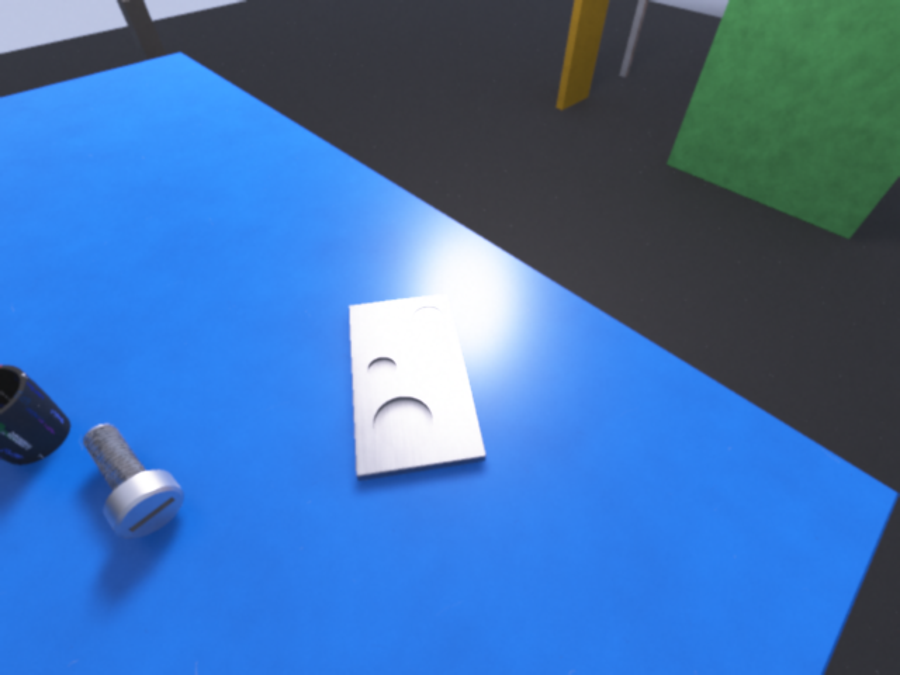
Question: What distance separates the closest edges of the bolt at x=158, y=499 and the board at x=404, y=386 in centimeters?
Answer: 10.5

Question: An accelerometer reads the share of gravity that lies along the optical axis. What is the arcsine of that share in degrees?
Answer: 49

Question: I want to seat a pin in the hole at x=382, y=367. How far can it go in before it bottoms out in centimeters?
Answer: 0.5

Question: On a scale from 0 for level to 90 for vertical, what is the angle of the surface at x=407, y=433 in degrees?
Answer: 0

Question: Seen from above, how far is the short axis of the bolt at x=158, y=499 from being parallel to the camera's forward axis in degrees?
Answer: 43

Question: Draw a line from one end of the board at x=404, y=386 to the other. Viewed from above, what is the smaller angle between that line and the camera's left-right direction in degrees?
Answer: 80

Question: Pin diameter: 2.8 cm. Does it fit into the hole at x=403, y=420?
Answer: yes

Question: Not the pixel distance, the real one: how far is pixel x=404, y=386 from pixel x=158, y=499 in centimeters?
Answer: 16.7

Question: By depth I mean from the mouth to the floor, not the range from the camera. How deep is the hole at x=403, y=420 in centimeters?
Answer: 0.5

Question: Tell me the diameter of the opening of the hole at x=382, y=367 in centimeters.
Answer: 2.3

